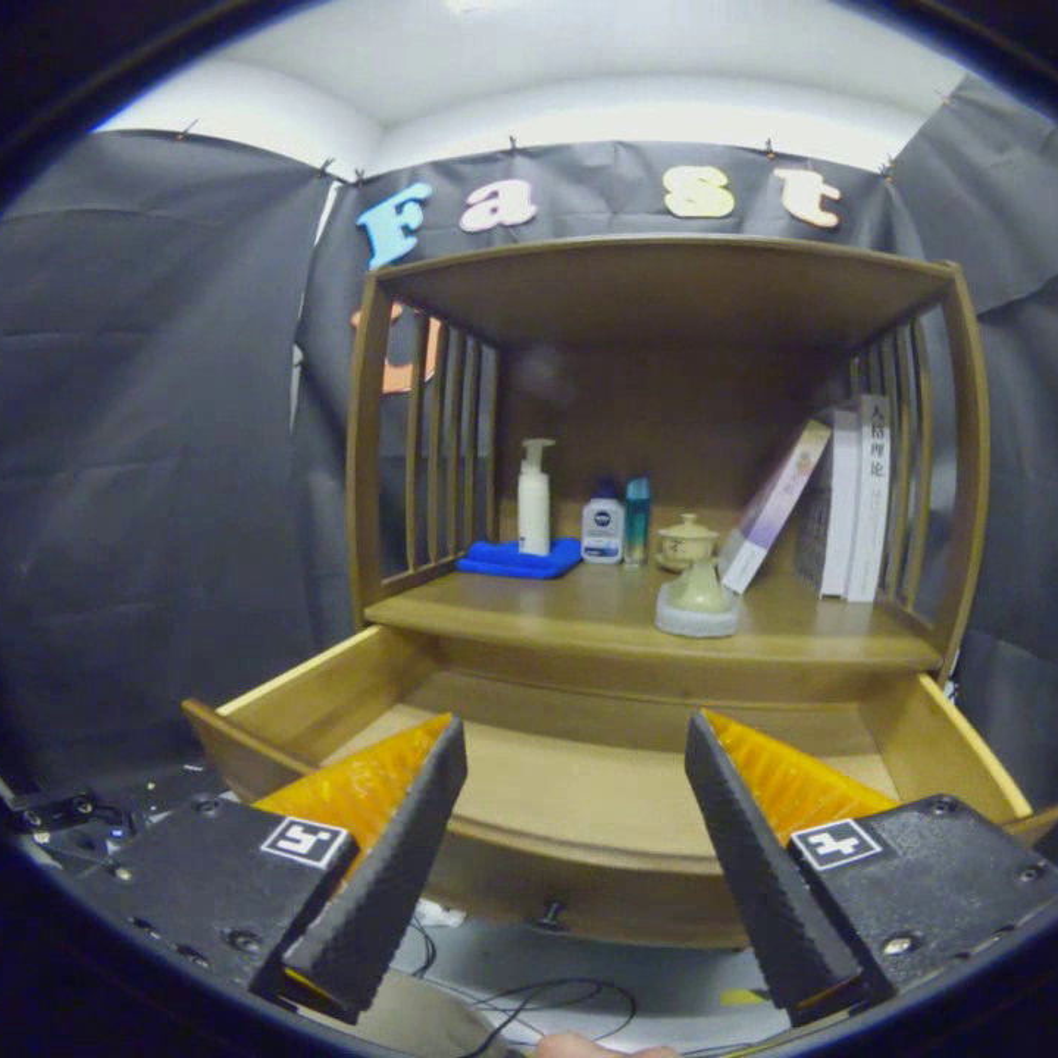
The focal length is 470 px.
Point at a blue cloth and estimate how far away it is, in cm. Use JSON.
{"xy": [498, 560], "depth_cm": 60.3}
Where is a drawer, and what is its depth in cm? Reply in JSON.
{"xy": [576, 825], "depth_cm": 28.7}
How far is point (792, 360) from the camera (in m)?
0.602
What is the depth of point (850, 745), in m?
0.359
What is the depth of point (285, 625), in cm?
105.4
